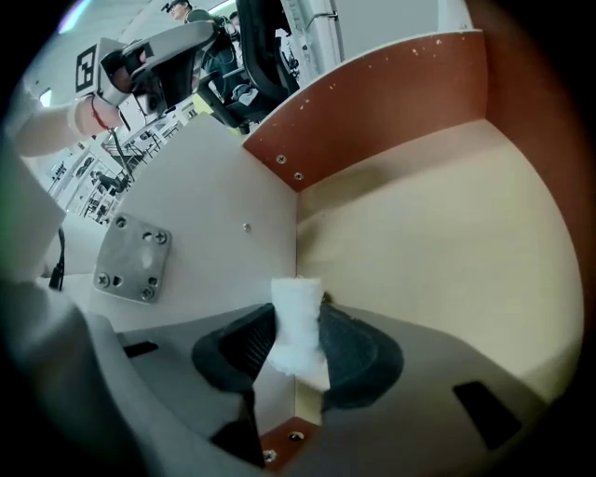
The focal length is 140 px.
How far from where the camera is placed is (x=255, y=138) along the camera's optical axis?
12.5 cm

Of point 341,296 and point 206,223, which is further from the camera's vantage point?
point 341,296

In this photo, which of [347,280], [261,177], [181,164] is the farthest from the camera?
[261,177]

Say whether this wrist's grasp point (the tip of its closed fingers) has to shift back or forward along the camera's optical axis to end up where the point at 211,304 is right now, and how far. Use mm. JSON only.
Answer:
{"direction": "back", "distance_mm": 29}

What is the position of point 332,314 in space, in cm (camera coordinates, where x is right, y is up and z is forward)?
(2.5, -5.4, 8.9)

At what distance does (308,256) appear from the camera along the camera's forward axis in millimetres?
156

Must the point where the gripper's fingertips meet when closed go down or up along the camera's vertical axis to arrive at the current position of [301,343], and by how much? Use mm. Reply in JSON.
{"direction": "down", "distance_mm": 35}

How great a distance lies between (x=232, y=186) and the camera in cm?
11.4

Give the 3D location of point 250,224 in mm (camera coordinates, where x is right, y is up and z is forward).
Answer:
(-42, 10, 121)

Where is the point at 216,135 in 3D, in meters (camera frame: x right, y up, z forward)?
(-0.079, 0.099, 0.108)

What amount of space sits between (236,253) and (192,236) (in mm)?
35

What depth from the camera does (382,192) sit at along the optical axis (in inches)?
4.76

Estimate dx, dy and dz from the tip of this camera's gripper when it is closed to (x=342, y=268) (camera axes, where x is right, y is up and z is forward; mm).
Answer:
(49, 23, 21)

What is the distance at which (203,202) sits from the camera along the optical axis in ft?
0.30

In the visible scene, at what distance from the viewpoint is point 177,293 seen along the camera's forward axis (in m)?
0.06

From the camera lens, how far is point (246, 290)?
10.1 centimetres

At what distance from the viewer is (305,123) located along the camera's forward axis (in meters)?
0.11

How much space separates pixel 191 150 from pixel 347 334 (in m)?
0.17

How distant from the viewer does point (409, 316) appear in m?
0.08

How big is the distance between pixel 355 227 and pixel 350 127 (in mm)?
99

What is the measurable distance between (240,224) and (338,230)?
0.10 meters

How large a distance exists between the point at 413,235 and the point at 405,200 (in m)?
0.03

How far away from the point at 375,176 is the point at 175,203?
0.578 feet

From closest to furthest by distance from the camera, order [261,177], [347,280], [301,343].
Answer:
[301,343], [347,280], [261,177]

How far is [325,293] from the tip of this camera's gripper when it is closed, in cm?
4.2

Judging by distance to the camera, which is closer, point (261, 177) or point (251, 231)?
point (251, 231)

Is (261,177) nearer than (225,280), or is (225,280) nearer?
(225,280)
